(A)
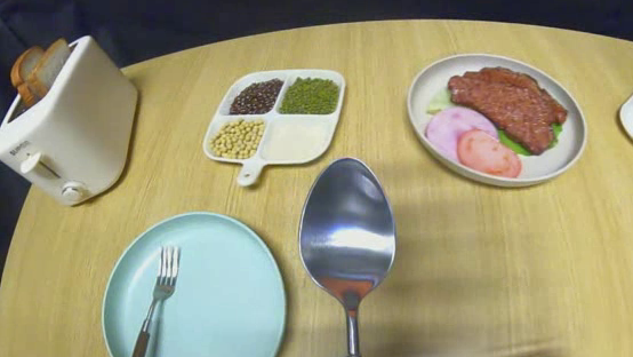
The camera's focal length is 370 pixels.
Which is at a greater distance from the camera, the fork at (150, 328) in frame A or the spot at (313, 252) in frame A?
The fork at (150, 328) in frame A.
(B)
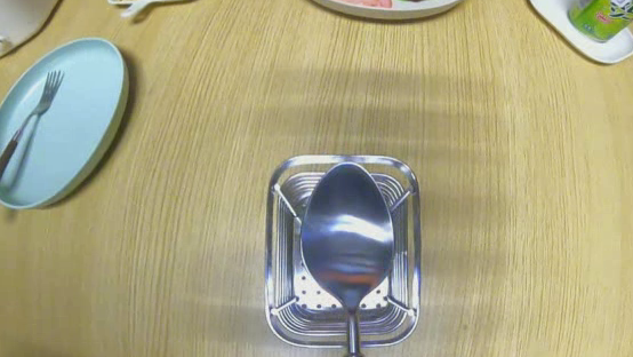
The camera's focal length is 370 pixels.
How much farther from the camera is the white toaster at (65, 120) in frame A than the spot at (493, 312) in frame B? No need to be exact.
9 cm.
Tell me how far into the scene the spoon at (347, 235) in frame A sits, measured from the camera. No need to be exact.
15 cm.
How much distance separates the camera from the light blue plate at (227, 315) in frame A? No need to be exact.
32 cm.
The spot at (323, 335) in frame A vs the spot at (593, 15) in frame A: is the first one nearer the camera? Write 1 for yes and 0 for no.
1
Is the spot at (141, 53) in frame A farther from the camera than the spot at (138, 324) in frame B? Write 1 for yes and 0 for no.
1
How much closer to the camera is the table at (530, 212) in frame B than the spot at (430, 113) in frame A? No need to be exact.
13 cm.
